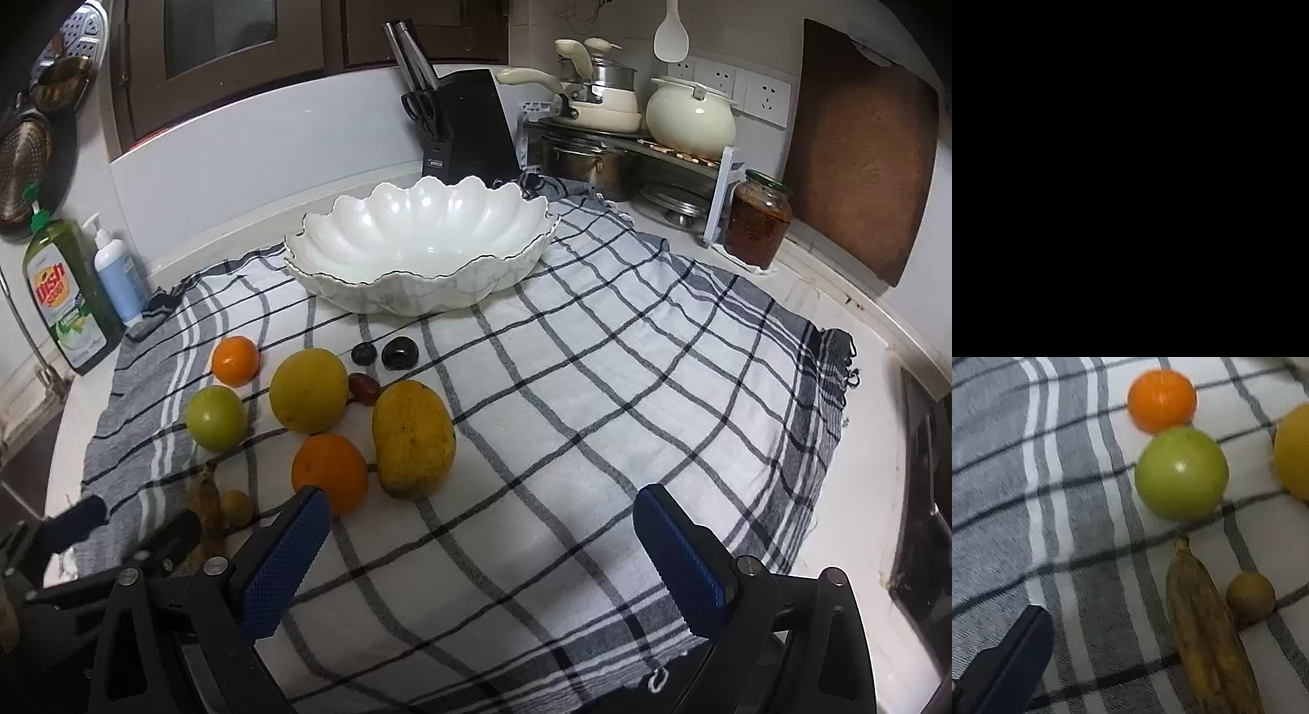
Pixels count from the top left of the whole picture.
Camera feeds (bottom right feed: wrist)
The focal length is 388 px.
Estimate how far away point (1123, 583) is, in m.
0.19
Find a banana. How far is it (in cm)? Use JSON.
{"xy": [1215, 651], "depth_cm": 14.3}
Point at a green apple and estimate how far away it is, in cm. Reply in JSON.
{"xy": [1181, 473], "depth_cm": 18.5}
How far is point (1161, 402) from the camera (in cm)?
23.6
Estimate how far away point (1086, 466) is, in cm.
23.8
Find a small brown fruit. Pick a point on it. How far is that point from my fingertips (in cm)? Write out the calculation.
Where the fingertips would meet: pixel (1187, 606), depth ~ 13.1 cm
Small brown fruit: pixel (1250, 596), depth ~ 16.9 cm
Forward = object depth - fingertip depth = 16.9 - 13.1 = 3.8 cm
Right of the fingertips ~ 2.9 cm
Down from the fingertips ~ 0.6 cm
Distance = sqrt(forward**2 + right**2 + down**2) = sqrt(3.8**2 + 2.9**2 + 0.6**2) = 4.8 cm
